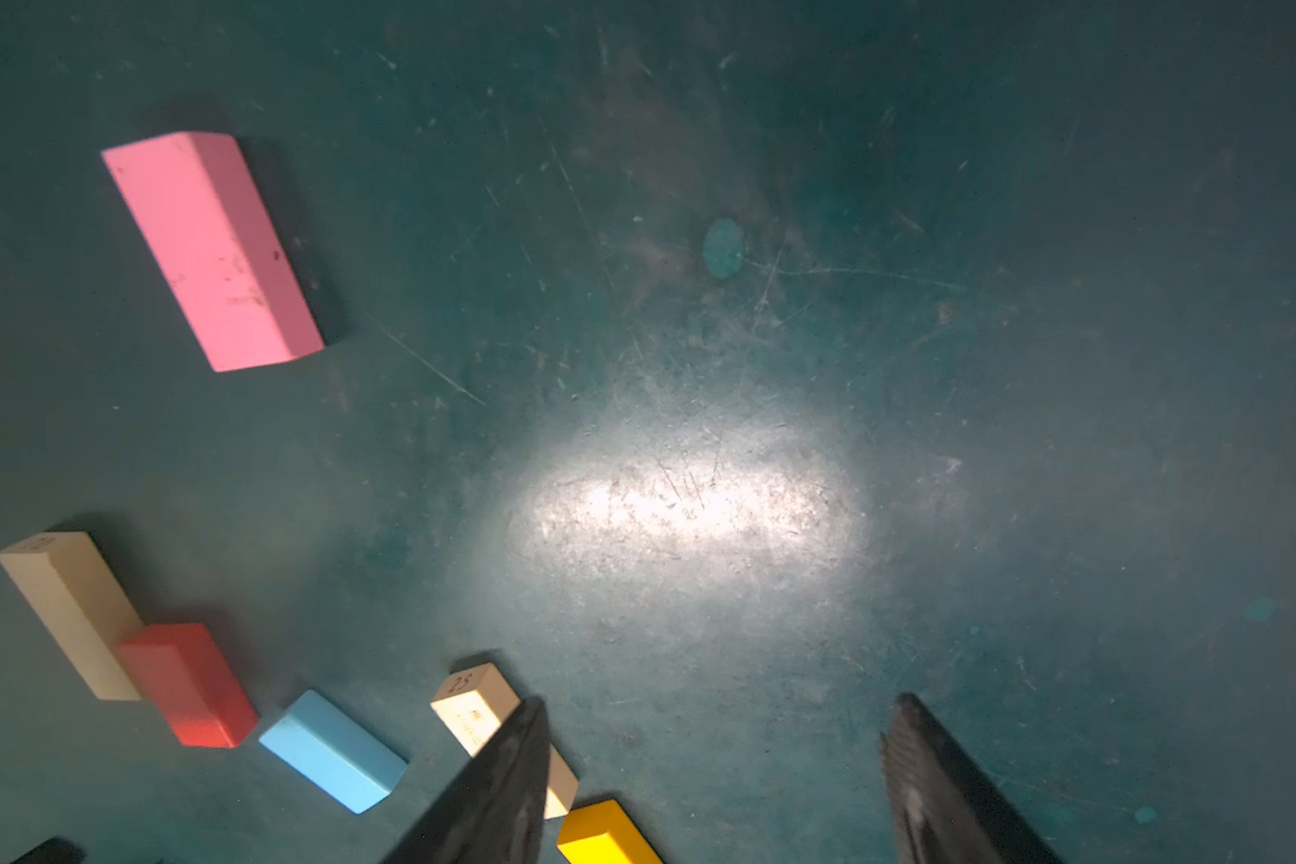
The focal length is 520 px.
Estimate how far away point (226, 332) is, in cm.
16.1
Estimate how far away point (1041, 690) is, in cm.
20.1
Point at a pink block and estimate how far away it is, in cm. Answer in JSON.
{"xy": [182, 177], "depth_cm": 14.4}
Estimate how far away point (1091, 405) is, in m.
0.158
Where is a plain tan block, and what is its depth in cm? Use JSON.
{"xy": [472, 702], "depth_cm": 21.6}
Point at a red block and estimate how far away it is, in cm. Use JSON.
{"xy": [172, 657], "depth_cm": 22.5}
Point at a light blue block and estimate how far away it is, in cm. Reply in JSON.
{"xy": [317, 738], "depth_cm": 23.9}
